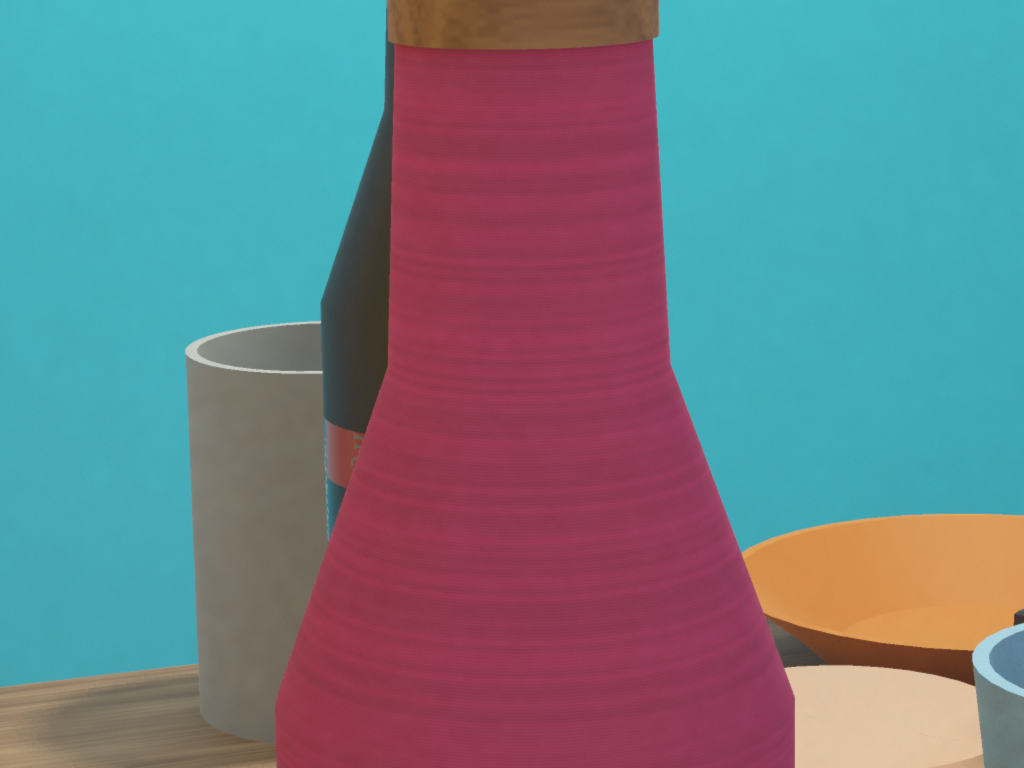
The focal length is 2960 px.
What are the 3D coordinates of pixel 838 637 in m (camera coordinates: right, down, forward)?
(0.084, 0.066, 0.765)

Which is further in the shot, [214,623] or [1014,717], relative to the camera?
[214,623]

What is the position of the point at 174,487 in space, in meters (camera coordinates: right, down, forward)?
(-0.132, 0.041, 1.157)

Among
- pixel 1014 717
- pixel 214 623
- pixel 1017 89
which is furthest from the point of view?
pixel 1017 89

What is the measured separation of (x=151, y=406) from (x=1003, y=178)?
378 millimetres

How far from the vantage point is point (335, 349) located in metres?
0.59

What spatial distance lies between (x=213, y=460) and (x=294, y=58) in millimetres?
414

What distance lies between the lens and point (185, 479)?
115.8 cm

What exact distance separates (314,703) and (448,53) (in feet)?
0.24

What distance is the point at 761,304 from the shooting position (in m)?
1.23

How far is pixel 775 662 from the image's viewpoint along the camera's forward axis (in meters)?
0.34

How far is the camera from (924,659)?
0.76 m

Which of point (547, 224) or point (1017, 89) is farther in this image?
point (1017, 89)

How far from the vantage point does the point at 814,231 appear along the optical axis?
4.040 feet

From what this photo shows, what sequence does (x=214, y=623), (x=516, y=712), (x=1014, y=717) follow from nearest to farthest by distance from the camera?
(x=516, y=712), (x=1014, y=717), (x=214, y=623)

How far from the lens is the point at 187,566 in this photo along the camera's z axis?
3.822 feet

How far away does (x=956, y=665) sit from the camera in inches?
29.89

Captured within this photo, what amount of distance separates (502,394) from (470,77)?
34mm

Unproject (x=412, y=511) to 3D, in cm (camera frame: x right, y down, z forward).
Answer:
(-1.1, 1.4, 32.1)

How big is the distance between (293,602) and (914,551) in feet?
0.70

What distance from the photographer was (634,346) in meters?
0.32

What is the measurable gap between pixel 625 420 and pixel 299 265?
843 mm
